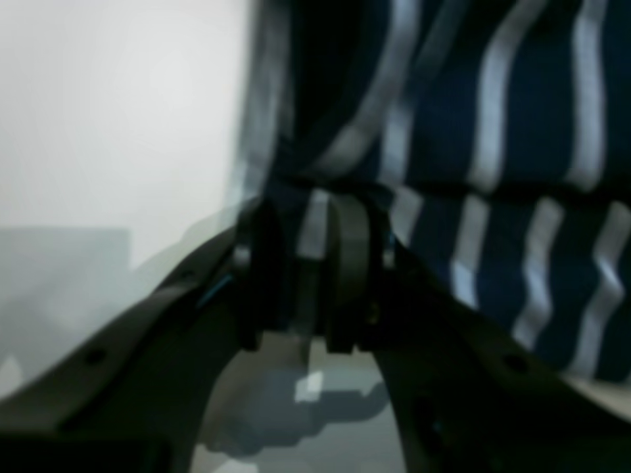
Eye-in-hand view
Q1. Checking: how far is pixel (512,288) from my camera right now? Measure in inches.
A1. The camera is 5.0in from pixel (512,288).

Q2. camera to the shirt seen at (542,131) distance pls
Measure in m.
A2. 0.118m, roughly.

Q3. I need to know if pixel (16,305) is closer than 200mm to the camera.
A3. yes

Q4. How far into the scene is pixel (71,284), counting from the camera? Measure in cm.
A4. About 11.9cm.

